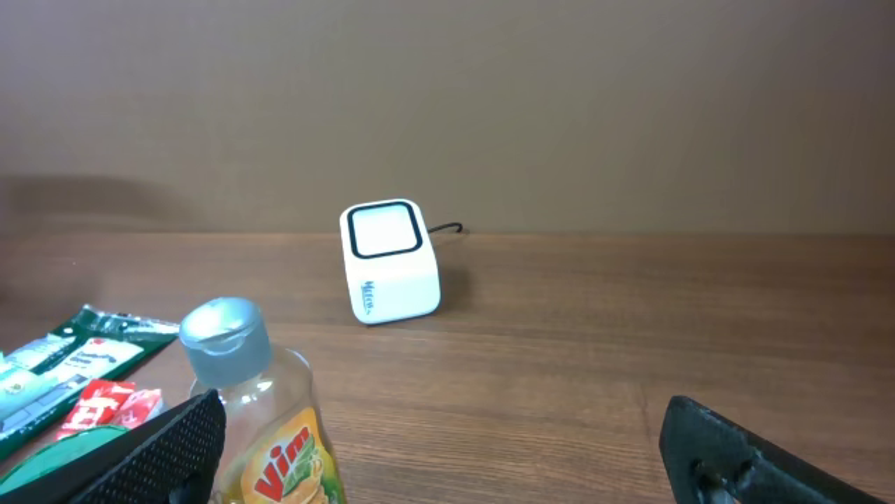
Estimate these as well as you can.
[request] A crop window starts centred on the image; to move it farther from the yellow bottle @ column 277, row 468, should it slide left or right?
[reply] Right.
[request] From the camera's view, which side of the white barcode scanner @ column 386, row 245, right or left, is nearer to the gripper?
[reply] Right.
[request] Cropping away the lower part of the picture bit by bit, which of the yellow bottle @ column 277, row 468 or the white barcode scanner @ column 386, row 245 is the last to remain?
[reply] The white barcode scanner.
